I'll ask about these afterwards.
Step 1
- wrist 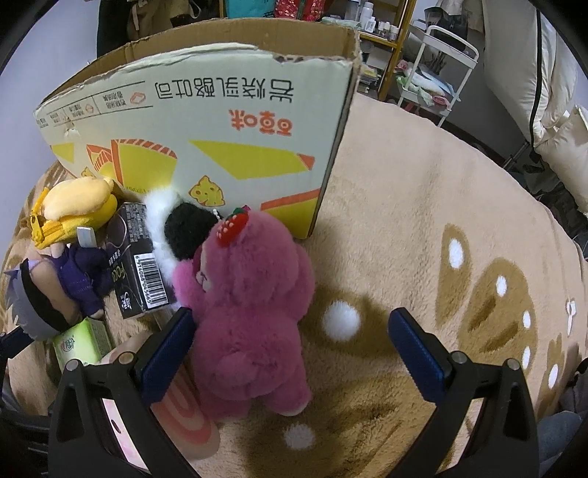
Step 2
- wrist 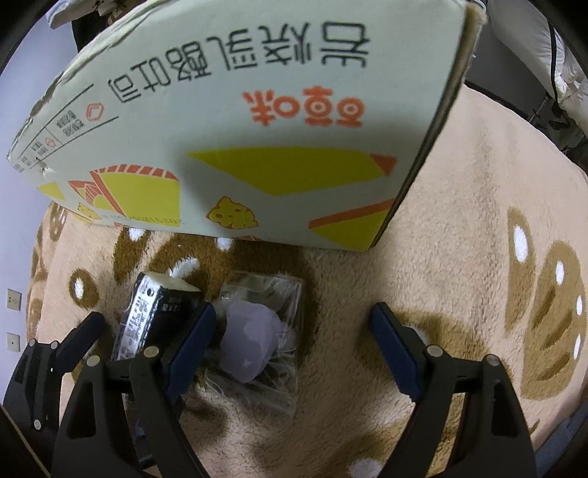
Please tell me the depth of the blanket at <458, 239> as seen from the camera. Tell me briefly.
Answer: Close to 116 mm.
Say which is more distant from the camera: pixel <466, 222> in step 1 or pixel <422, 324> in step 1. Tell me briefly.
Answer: Pixel <466, 222> in step 1 sits farther back.
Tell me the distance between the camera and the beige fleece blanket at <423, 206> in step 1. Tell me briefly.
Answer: It's 181 mm away.
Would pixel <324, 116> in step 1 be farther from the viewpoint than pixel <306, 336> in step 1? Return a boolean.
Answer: false
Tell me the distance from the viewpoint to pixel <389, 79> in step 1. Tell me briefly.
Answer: The camera is 660 mm from pixel <389, 79> in step 1.
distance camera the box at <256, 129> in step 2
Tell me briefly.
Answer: About 47 mm.
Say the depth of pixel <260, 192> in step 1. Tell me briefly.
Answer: Depth: 118 mm.
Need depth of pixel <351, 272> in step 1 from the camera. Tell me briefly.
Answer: The depth is 152 mm.
